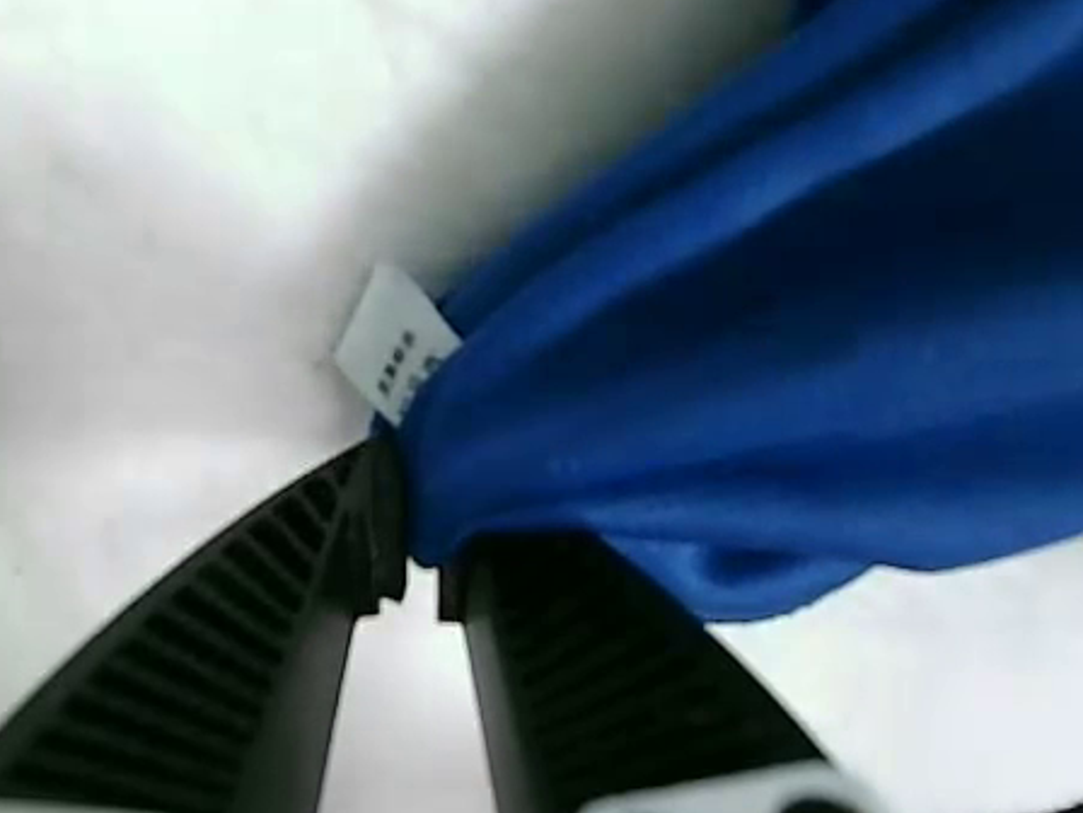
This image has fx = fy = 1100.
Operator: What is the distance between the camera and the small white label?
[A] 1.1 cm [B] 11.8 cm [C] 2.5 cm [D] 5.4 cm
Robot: B
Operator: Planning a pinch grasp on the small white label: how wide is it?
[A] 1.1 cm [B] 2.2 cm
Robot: A
